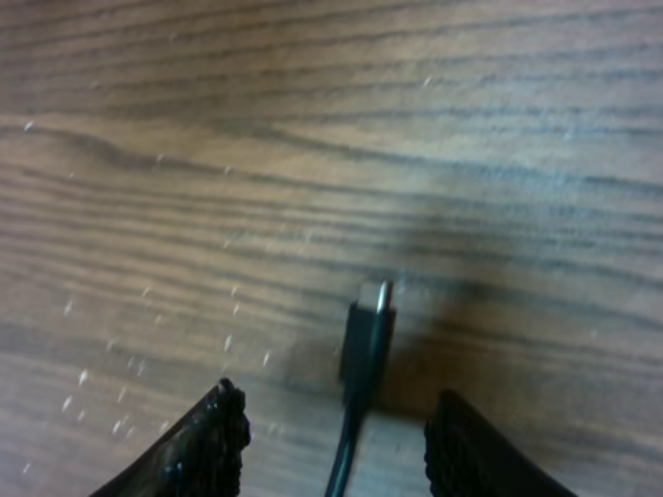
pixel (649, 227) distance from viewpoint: 10.4 centimetres
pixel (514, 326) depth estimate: 11.2 centimetres
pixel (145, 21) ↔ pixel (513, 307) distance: 14.4 centimetres
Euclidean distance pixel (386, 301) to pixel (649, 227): 6.7 centimetres
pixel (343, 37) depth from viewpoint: 12.8 centimetres
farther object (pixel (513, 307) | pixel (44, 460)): Pixel (44, 460)
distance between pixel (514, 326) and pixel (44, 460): 15.7 centimetres
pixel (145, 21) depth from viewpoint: 14.8 centimetres
